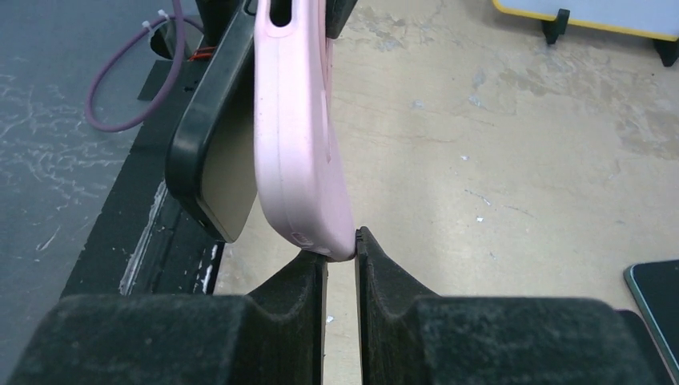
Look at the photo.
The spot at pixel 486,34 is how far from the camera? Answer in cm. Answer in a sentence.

The distance from the camera to the spot at pixel 486,34 is 46.7 cm.

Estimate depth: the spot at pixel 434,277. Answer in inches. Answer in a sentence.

The spot at pixel 434,277 appears at a camera distance of 11.6 in.

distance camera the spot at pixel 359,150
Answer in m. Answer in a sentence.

From where the picture was taken, the spot at pixel 359,150 is about 0.361 m away.

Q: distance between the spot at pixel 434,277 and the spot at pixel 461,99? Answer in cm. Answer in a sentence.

Between the spot at pixel 434,277 and the spot at pixel 461,99, the distance is 21.9 cm.

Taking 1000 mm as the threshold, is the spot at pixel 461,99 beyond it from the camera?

no

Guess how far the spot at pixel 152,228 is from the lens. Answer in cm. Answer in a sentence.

The spot at pixel 152,228 is at a depth of 30.2 cm.

